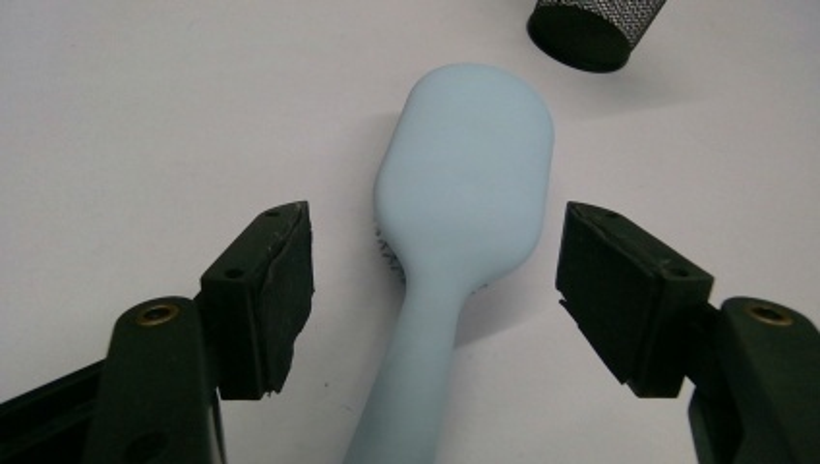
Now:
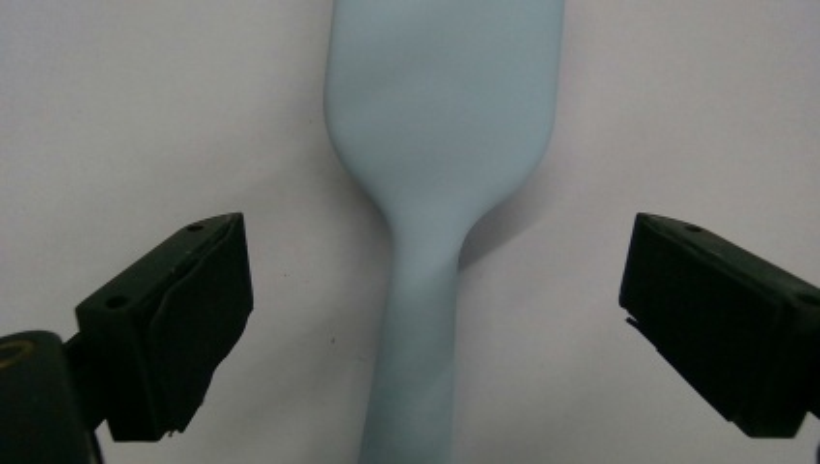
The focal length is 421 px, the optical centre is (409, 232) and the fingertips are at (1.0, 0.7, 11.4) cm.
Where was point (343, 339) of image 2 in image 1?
[336, 384]
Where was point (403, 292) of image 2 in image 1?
[414, 309]
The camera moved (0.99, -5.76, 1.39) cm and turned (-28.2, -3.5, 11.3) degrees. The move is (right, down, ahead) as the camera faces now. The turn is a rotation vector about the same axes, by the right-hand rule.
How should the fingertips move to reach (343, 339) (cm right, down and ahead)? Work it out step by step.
In image 1: (336, 384)
Lens distortion: small
Without the rotation = (336, 384) rotated by (28.2, 3.5, -11.3) degrees = (375, 179)
Shift in y = 179 - 339 = -160 px
Pixels from centre = 179 - 232 = -53 px
Depth = (focal length * move down - pixels from centre * move ahead) / shift = (421 * (-5.76) - (-53) * 1.39) / (-160) = (-2424.96 - (-73.67)) / (-160) = -2351.29 / (-160) = 14.7 cm
Right of the camera = (x - centre x) * depth / focal length = (343 - 409) * 14.7 / 421 = -2.3 cm
Down from the camera = (y - centre y) * depth / focal length = (339 - 232) * 14.7 / 421 = 3.7 cm
From the fingertips = (right, down, depth) - fingertips = (-2.3, 3.7, 14.7) - (1.0, 0.7, 11.4) = (-3.3, 3.0, 3.3) cm
Between the fingers? no
